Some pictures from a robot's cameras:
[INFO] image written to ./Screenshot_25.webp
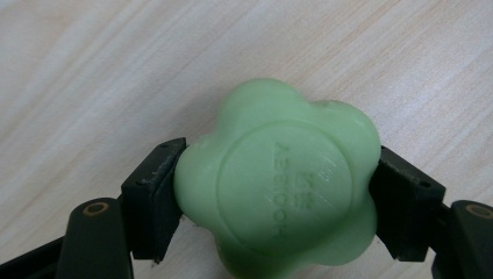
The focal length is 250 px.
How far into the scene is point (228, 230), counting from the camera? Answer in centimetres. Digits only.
7.2

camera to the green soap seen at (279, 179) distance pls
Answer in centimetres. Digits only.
7.0

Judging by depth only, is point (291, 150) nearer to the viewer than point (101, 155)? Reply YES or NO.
YES

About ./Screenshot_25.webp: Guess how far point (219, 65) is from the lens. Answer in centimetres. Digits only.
11.0

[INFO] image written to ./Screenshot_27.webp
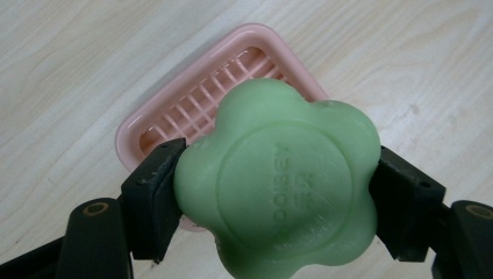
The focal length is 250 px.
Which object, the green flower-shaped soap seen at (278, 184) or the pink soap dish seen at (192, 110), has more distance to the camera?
pink soap dish

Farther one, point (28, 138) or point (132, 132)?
point (28, 138)

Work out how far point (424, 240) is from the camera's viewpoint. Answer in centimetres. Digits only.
7.0

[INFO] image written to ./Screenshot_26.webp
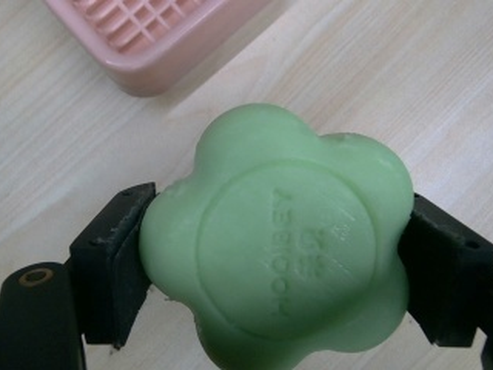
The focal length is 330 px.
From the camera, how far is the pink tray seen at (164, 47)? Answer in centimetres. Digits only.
14.6

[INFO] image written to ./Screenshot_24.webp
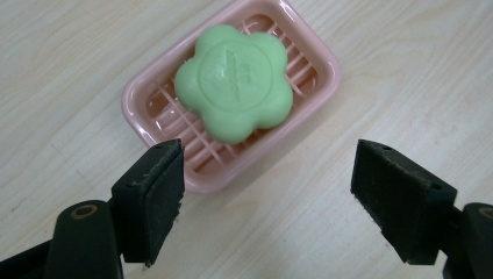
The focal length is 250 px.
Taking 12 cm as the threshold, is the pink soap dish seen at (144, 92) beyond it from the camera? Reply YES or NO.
YES

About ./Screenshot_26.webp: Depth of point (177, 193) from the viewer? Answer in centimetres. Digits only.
7.4

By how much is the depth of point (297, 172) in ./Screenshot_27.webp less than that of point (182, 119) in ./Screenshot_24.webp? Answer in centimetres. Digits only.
9.3

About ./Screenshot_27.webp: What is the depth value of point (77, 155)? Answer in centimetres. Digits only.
17.8

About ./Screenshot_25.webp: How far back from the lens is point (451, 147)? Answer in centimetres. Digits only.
11.2

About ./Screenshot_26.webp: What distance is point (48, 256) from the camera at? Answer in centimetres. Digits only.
17.1

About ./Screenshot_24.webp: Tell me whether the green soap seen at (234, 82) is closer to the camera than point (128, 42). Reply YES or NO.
YES

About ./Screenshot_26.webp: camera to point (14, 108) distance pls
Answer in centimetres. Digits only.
17.2

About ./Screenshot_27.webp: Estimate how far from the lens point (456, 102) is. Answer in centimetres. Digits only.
19.5

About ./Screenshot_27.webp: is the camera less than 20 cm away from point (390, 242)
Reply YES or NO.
YES

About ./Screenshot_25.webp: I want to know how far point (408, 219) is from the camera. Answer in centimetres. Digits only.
6.9

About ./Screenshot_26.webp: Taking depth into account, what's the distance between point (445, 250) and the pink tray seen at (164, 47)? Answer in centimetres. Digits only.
13.2

